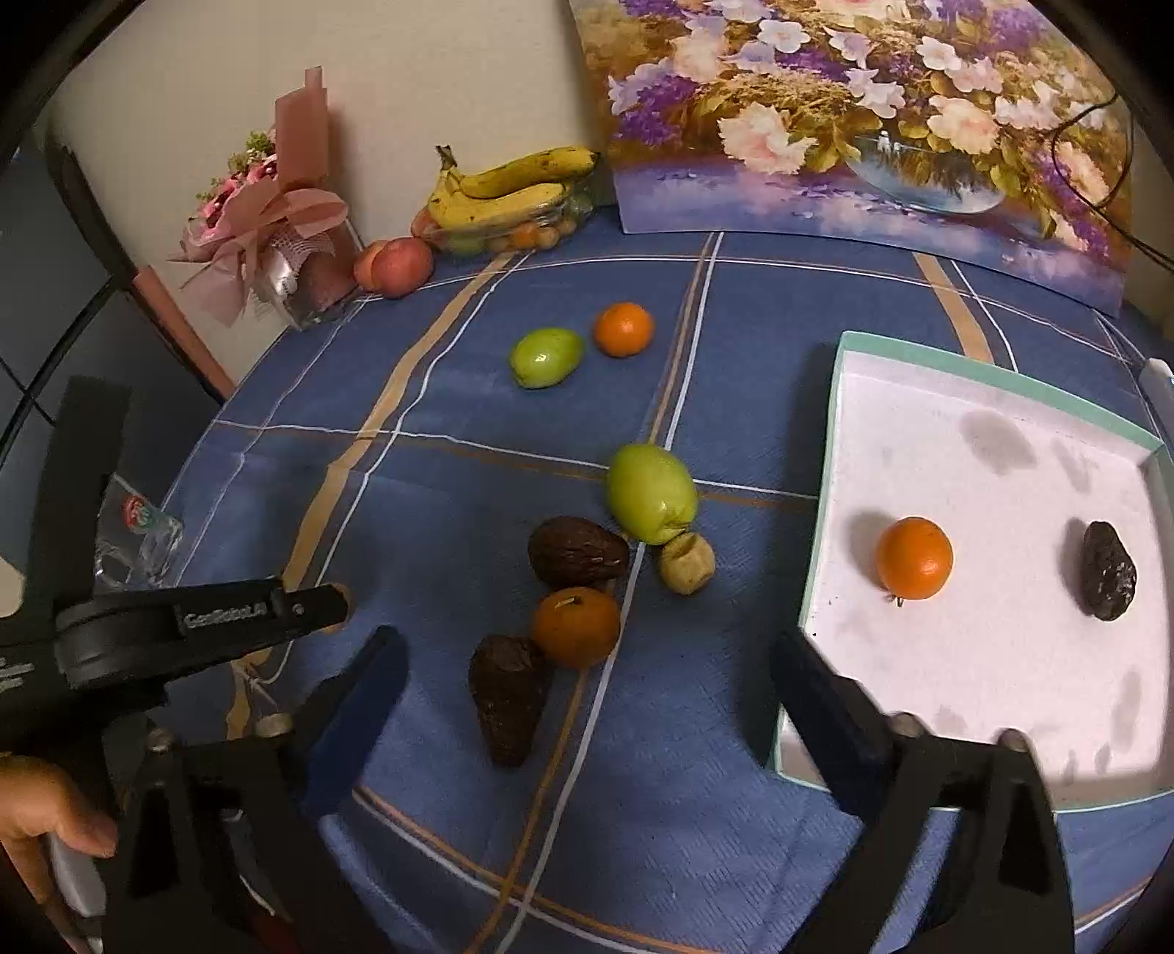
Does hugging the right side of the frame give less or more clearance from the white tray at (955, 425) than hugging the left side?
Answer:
Less.
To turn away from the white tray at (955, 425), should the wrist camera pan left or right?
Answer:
Left.
